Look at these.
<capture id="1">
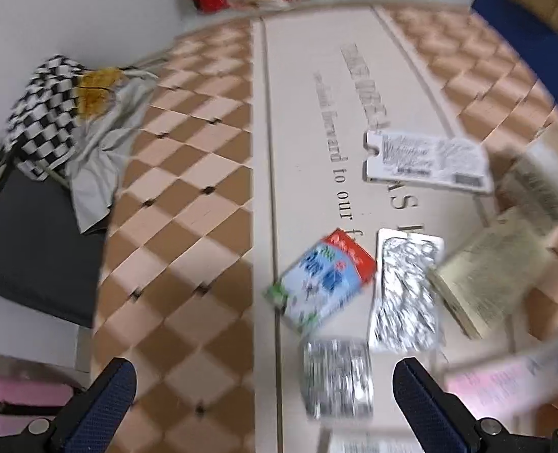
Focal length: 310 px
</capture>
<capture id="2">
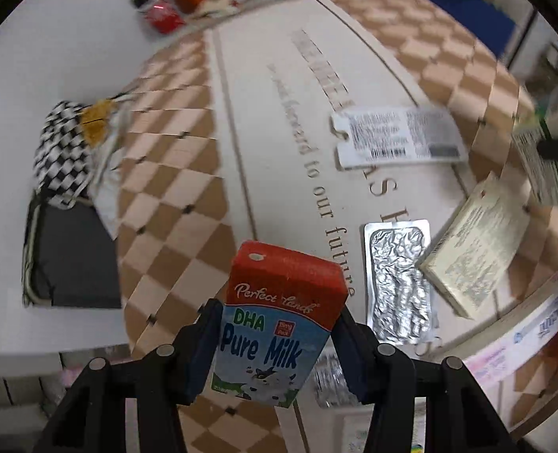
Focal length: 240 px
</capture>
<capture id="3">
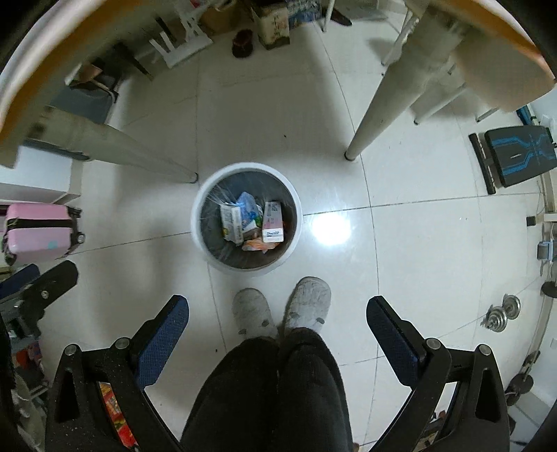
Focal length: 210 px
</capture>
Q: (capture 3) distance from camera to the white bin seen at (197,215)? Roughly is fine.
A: Somewhere near 18 inches.
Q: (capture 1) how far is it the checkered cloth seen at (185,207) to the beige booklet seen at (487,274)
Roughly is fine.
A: I'd say 13 inches.
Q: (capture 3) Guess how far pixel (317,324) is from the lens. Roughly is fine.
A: 24 inches from the camera.
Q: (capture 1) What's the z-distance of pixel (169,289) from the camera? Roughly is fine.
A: 12 inches from the camera.
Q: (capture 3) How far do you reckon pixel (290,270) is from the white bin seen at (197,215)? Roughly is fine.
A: That's roughly 14 inches.
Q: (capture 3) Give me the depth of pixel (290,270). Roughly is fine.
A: The camera is 27 inches from pixel (290,270).
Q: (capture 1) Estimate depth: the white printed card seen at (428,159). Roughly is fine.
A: Maybe 13 inches.
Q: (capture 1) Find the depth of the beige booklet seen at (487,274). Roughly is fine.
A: Estimated at 9 inches.
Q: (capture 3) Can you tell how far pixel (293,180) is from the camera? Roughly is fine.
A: Approximately 27 inches.
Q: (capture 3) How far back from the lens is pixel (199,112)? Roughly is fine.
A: About 28 inches.
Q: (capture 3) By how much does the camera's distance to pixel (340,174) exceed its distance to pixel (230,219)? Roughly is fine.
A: About 6 inches.
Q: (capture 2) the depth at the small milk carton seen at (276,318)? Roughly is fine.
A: I'd say 4 inches.
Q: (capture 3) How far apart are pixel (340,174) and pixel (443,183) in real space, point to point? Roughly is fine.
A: 18 inches
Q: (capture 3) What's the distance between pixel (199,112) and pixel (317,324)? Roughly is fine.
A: 35 inches
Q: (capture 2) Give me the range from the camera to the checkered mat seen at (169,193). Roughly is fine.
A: The camera is 11 inches from the checkered mat seen at (169,193).
